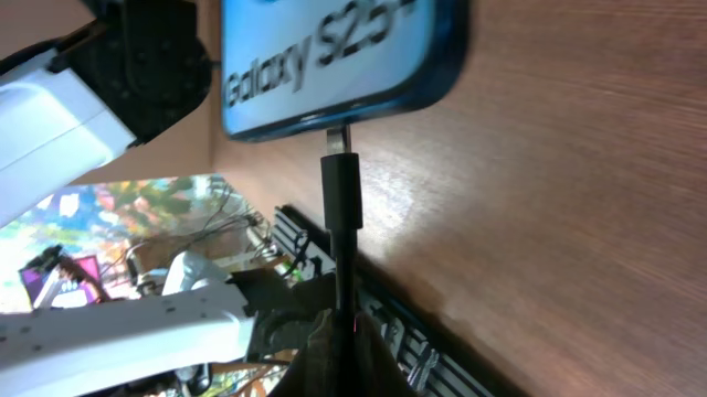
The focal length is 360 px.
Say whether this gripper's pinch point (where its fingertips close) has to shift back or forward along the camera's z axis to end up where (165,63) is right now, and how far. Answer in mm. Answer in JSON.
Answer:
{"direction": "forward", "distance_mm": 109}

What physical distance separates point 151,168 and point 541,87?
0.797 metres

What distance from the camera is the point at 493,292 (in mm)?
318

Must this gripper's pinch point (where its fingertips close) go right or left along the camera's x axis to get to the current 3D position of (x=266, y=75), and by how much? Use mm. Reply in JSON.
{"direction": "left", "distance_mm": 19}

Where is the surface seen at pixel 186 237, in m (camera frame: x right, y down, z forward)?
(-1.205, 0.297, 2.625)

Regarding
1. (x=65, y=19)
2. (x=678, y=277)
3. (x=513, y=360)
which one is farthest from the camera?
(x=65, y=19)

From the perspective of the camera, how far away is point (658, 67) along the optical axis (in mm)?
212

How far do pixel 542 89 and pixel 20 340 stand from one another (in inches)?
15.87

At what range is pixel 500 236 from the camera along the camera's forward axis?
30.5 centimetres

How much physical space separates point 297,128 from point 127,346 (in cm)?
28.4

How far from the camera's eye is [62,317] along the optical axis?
0.262 meters

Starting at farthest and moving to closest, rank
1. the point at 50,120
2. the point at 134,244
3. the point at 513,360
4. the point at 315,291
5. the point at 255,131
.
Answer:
the point at 134,244 > the point at 315,291 > the point at 513,360 > the point at 50,120 > the point at 255,131

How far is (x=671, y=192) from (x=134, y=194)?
9.258 ft

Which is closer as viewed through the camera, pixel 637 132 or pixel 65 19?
pixel 637 132

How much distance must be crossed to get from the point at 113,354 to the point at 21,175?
0.489 feet

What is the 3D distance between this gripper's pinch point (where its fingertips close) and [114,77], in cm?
19.2

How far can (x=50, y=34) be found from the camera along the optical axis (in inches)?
23.12

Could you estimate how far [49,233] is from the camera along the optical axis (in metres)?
2.271

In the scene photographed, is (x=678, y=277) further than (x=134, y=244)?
No

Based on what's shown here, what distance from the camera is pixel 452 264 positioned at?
1.140 ft

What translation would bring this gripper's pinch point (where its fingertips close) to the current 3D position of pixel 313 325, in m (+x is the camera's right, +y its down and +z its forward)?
(-0.038, 0.099, 0.276)

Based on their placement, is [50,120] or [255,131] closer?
[255,131]

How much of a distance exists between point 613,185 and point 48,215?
2.904 metres

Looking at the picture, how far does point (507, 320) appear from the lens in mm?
310

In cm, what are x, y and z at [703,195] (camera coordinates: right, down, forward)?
(20.3, -0.1, 20.4)

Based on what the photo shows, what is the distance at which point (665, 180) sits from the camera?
216 millimetres

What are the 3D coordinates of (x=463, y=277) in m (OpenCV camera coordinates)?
(0.107, 0.076, 0.339)
